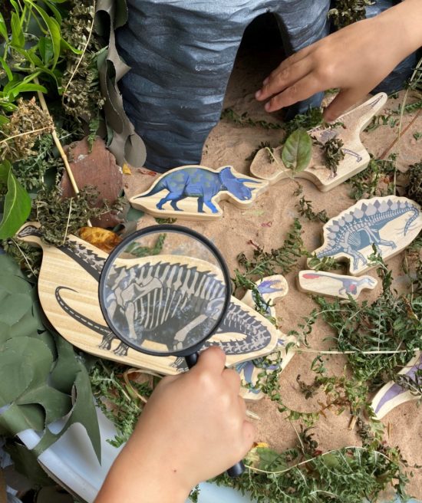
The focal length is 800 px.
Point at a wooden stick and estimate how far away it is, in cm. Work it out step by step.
Location: (58, 145)
Edges: (35, 77), (89, 226)
Apparent size = sqrt((89 - 35)^2 + (226 - 77)^2) = 158 px
True size ≈ 11.2 cm
Distance = focal length * true size / apparent size = 800 * 11.2 / 158 = 56.7 cm
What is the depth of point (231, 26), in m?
0.538
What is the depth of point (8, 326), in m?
0.524
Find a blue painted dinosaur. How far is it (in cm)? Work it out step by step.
Location: (200, 186)
Edges: (133, 198), (262, 183)
Apparent size = sqrt((262 - 133)^2 + (198 - 183)^2) = 130 px
True size ≈ 10.0 cm
Distance = focal length * true size / apparent size = 800 * 10.0 / 130 = 61.5 cm
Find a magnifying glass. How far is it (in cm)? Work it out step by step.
Location: (166, 293)
Edges: (145, 228), (230, 475)
Apparent size = sqrt((230 - 145)^2 + (475 - 228)^2) = 261 px
True size ≈ 14.7 cm
Distance = focal length * true size / apparent size = 800 * 14.7 / 261 = 45.1 cm
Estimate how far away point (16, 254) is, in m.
0.560
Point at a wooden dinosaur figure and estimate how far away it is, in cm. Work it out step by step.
Location: (90, 321)
Edges: (16, 236), (267, 353)
Apparent size = sqrt((267 - 16)^2 + (353 - 236)^2) = 277 px
True size ≈ 19.2 cm
Distance = focal length * true size / apparent size = 800 * 19.2 / 277 = 55.5 cm
